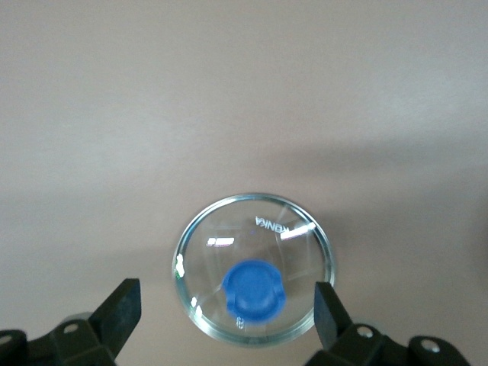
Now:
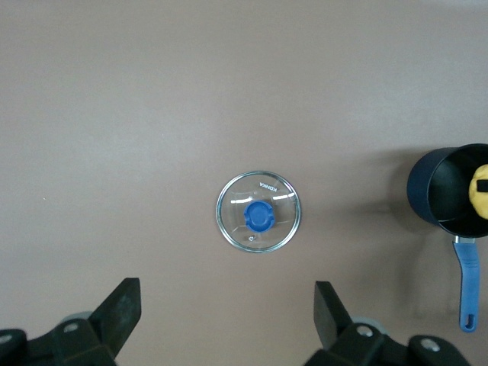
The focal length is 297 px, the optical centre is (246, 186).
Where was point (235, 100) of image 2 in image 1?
[204, 55]
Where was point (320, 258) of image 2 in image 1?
hidden
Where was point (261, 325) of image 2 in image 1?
out of view
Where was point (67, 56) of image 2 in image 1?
out of view
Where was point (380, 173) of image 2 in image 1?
[487, 194]
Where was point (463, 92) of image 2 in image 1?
out of view
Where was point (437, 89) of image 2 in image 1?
out of view
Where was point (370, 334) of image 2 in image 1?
on the gripper
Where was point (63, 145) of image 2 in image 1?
out of view
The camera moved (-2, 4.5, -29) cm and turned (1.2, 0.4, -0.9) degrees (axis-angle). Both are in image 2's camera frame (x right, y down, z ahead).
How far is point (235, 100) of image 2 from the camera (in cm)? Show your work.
Match in image 1: (204, 55)
Lens distortion: small
Corrected for the turn = (204, 55) rotated by (-1.2, -0.4, 0.9) degrees = (204, 62)
Disparity in y = 62 - 100 = -38 px
Pixels from centre = 62 - 186 = -124 px
Depth = (focal length · move down - pixels from centre · move ahead) / disparity = (297 · 4.5 - (-124) · (-29)) / (-38) = (1336.5 - 3596) / (-38) = -2259.5 / (-38) = 59.5 cm
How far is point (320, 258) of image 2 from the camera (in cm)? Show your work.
Match in image 1: hidden, so can't triangulate
Depth by eye ≈ 62.3 cm
